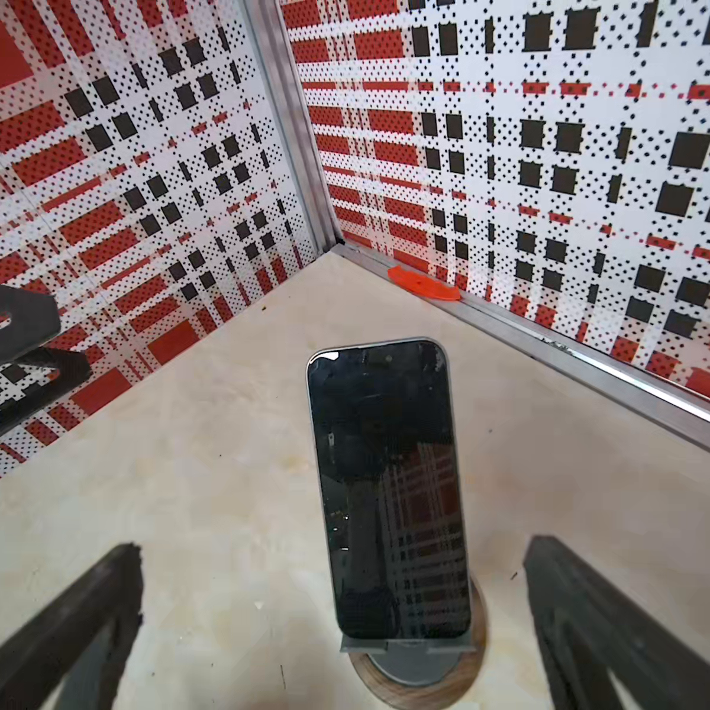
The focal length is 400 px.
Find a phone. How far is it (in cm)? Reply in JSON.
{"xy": [376, 388], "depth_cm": 19.9}
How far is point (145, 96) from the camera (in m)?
0.454
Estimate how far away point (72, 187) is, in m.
0.449
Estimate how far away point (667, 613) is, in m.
0.239
